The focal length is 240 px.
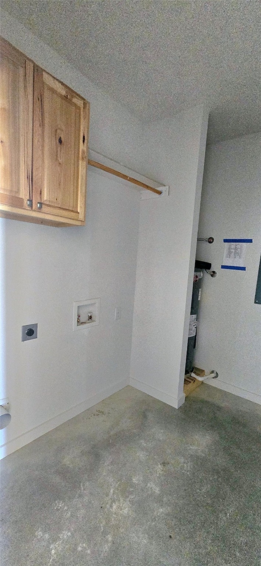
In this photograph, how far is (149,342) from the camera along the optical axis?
8.22 feet

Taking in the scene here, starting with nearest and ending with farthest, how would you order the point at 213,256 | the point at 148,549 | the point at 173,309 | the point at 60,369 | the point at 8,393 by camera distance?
the point at 148,549, the point at 8,393, the point at 60,369, the point at 173,309, the point at 213,256

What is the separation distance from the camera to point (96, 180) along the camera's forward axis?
1.97 meters

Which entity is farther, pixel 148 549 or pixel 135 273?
pixel 135 273

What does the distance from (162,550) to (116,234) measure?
6.89ft

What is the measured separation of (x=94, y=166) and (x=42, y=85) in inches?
21.2

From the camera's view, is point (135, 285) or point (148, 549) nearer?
point (148, 549)

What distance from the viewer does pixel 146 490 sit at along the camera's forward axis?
1460 millimetres

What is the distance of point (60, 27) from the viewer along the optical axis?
145cm

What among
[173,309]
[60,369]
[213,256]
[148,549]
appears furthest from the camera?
[213,256]

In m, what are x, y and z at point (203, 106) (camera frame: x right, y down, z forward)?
(0.62, -1.50, 2.02)

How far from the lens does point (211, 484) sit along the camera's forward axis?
1.53 metres

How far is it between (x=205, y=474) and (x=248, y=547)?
1.33ft

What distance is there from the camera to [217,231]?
276cm

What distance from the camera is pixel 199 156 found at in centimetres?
206

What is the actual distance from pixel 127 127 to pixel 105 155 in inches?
22.4

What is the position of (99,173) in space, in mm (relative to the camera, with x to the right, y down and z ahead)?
(-257, -904, 1960)

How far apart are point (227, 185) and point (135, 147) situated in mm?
1102

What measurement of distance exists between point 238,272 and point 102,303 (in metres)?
1.52

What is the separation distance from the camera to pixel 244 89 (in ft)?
6.00

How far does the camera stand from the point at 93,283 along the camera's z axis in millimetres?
2104

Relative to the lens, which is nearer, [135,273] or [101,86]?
[101,86]

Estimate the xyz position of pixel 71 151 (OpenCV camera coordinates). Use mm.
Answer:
(-350, -788, 1424)
